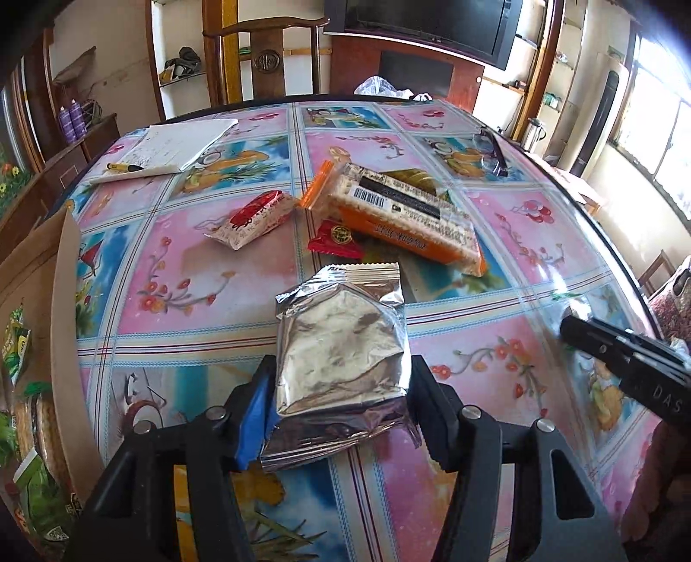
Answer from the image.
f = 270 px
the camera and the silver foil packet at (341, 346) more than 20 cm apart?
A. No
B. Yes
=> A. No
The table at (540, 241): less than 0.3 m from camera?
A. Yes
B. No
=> A. Yes
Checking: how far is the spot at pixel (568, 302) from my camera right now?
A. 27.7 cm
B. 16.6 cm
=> B. 16.6 cm
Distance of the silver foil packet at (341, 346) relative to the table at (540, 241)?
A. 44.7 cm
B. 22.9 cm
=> B. 22.9 cm
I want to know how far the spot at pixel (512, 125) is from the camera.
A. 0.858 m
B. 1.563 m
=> B. 1.563 m
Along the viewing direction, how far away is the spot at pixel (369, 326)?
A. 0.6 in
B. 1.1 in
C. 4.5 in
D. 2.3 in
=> C. 4.5 in
